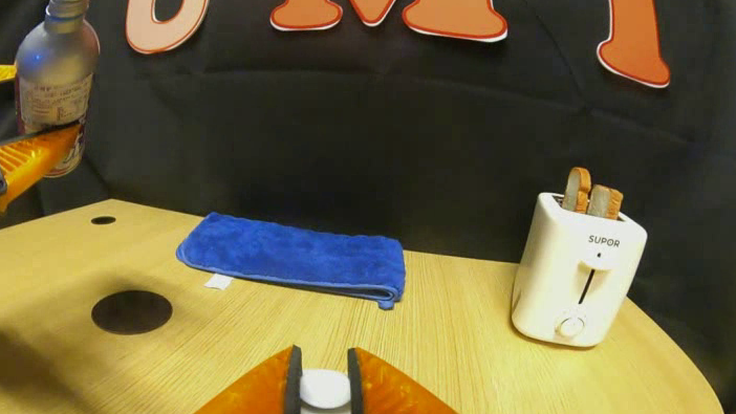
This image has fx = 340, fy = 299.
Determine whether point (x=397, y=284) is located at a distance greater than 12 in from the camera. Yes.
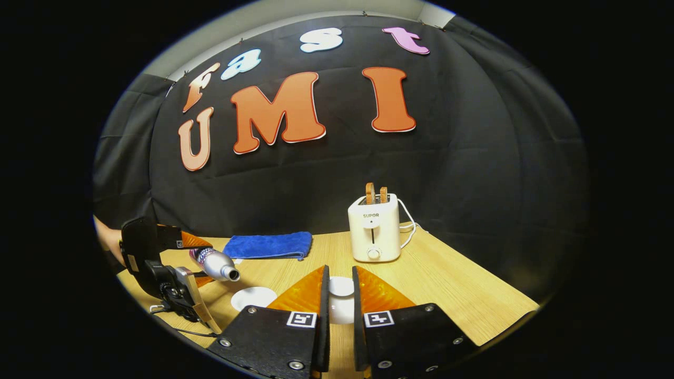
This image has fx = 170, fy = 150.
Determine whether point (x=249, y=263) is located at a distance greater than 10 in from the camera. Yes.
